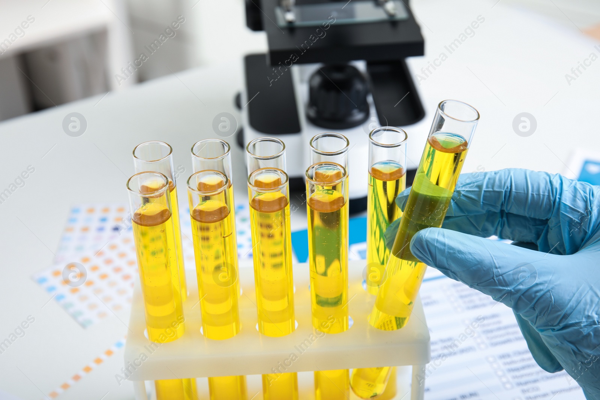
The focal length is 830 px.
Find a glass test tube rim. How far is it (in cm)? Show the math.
Position in the image: (149, 194)
Edges: (126, 185), (168, 184)
Apparent size = sqrt((168 - 126)**2 + (185 - 184)**2) = 42 px
Actual size ~ 1.5 cm
Distance from the camera = focal length * actual size / apparent size = 830 * 1.5 / 42 = 29.6 cm
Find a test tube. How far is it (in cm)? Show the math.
Position in the image: (425, 210)
Edges: (383, 328), (461, 102)
Apparent size = sqrt((461 - 383)**2 + (328 - 102)**2) = 239 px
Actual size ~ 9.2 cm
Distance from the camera = focal length * actual size / apparent size = 830 * 9.2 / 239 = 31.9 cm
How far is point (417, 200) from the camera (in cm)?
32.1
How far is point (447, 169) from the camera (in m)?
0.309
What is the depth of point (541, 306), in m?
0.338
